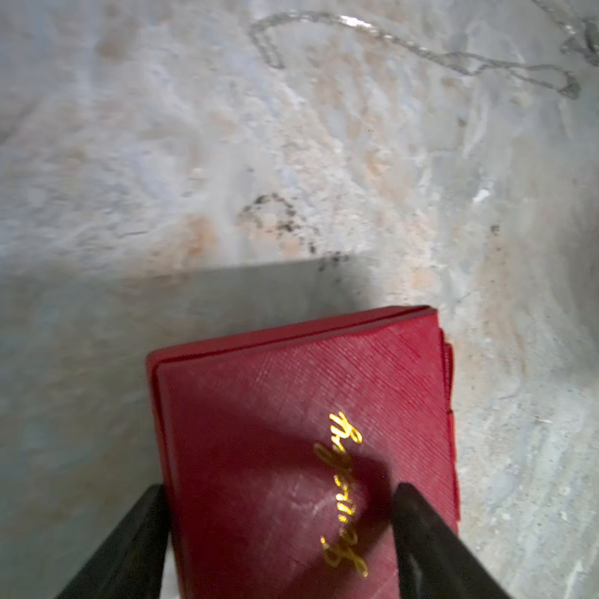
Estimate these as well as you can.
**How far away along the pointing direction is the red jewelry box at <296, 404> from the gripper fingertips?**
Around 6 mm forward.

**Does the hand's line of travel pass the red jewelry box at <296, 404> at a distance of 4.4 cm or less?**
Yes.

